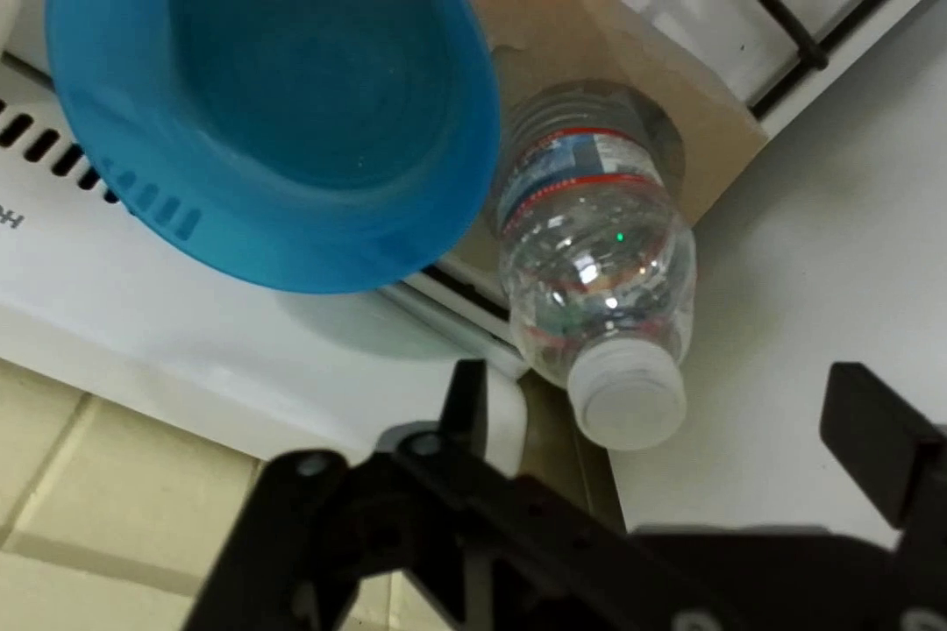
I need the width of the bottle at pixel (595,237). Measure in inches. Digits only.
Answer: 2.5
